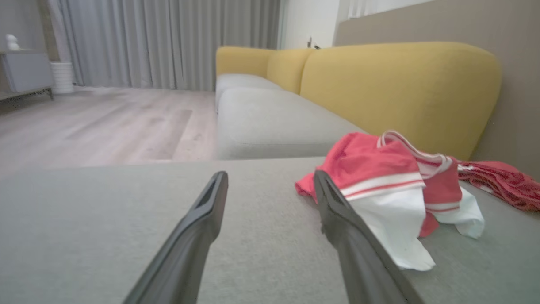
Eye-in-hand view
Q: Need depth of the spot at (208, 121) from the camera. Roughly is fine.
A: 197 centimetres
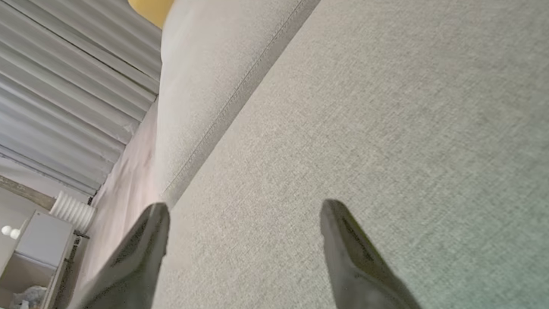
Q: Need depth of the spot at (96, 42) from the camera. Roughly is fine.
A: 337 centimetres
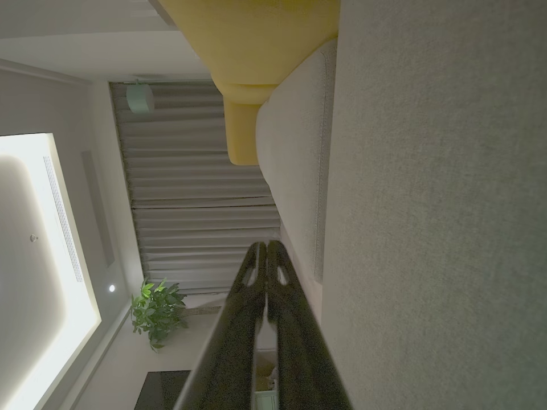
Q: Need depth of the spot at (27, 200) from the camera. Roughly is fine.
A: 239 centimetres
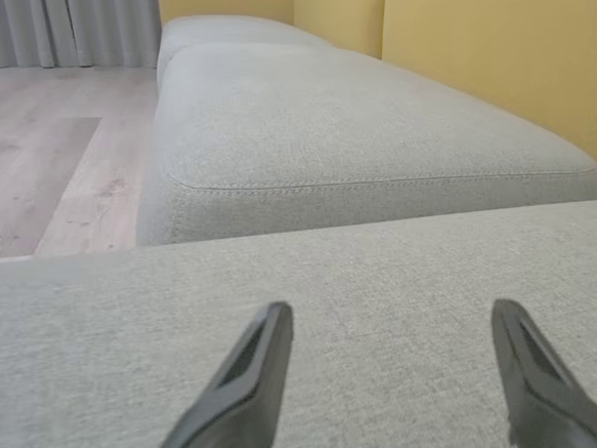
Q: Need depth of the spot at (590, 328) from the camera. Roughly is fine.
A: 18 centimetres
